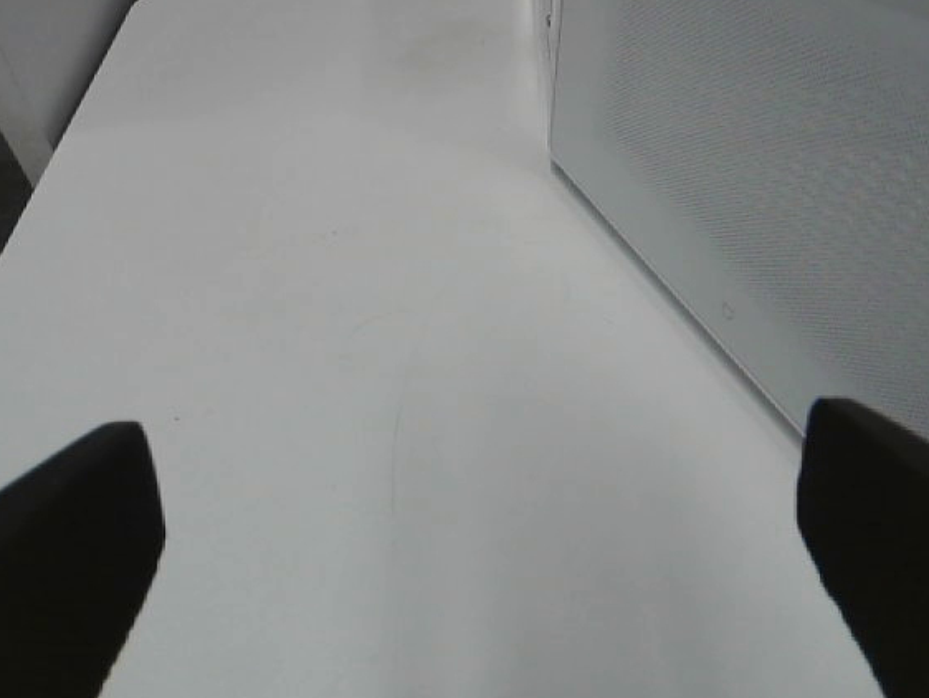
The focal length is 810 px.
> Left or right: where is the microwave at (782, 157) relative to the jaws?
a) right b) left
a
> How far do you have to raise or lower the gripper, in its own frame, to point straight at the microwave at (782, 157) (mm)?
up: 5 millimetres
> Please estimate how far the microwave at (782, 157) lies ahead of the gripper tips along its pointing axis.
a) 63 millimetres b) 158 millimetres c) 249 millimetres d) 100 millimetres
c
